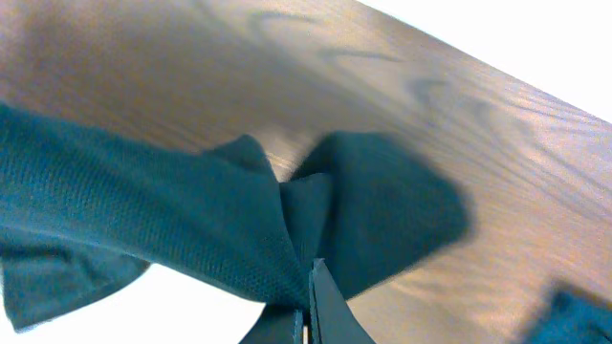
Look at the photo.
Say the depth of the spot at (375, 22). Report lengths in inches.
The depth is 17.4in.

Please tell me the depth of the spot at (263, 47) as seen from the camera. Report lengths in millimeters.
Approximately 413mm.

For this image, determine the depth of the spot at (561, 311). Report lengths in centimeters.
The camera is 39.6cm from the spot at (561, 311).

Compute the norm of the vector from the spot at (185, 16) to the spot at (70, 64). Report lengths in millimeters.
They're about 153mm apart.

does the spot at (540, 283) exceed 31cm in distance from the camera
yep

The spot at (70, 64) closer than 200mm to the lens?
nope

